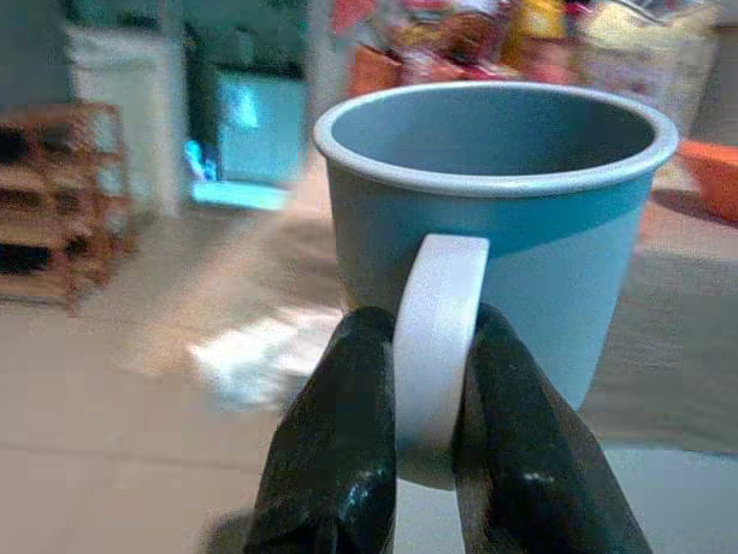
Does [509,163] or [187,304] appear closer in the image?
[509,163]

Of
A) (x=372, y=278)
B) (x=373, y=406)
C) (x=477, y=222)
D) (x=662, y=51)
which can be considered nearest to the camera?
(x=373, y=406)

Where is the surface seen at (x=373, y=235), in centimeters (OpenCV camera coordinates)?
(0.1, -0.9, 11.0)

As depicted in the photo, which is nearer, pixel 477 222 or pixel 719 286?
pixel 477 222

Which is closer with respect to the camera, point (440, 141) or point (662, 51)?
point (440, 141)

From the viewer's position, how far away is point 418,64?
0.726 metres

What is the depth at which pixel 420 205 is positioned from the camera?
0.096 metres

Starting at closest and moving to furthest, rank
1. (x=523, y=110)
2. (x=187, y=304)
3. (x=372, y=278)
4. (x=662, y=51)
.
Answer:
(x=372, y=278)
(x=523, y=110)
(x=187, y=304)
(x=662, y=51)

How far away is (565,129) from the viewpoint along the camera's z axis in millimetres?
149

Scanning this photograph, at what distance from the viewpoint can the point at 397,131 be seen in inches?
6.37

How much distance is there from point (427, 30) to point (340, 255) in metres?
0.689

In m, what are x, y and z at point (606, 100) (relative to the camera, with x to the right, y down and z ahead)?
(0.067, -0.049, 0.136)

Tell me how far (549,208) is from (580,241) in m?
0.013

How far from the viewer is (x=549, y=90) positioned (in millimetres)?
149

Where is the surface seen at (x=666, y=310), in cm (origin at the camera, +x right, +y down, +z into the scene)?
(25.0, 2.8, 40.5)

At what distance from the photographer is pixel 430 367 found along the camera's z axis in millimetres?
75

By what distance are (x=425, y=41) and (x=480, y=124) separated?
2.074ft

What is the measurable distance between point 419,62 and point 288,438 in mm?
748

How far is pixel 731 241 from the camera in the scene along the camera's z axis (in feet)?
1.409

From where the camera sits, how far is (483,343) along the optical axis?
2.97 inches

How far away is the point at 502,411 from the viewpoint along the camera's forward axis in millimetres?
63
